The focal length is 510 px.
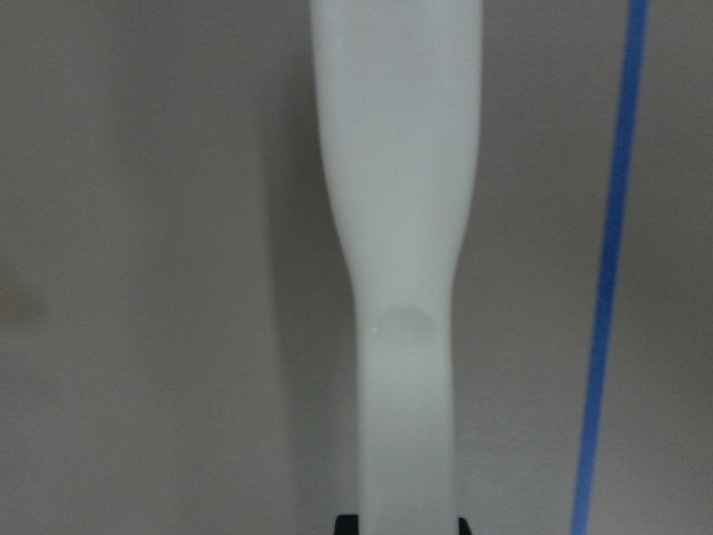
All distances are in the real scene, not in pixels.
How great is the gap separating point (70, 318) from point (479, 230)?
0.250 metres

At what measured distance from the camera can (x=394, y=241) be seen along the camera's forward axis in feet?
0.386

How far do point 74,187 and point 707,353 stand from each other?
1.253ft

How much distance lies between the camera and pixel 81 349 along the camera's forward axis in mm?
317

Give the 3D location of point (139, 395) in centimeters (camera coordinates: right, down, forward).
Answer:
(-13.6, 8.1, 32.1)

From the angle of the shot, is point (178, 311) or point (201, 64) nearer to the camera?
point (201, 64)

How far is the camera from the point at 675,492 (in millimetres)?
321

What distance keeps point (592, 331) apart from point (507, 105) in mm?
137

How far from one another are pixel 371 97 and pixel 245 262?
20.1 cm

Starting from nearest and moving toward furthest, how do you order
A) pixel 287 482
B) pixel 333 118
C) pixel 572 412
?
1. pixel 333 118
2. pixel 572 412
3. pixel 287 482

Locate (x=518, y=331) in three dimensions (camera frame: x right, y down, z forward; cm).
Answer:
(9.4, 3.8, 29.8)

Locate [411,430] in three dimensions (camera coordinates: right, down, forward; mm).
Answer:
(13, 39, 122)

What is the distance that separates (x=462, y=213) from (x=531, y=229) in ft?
0.585

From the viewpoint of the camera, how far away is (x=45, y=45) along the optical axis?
0.916ft

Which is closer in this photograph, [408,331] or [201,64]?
[408,331]

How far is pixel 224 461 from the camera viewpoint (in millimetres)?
328

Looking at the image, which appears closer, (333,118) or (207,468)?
(333,118)

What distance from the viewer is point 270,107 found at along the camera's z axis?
280mm

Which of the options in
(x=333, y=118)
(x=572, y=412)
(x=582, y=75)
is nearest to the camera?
(x=333, y=118)

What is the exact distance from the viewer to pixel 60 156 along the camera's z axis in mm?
292

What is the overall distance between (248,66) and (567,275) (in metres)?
0.210

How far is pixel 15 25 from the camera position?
278 mm

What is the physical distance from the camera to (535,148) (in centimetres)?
27.6
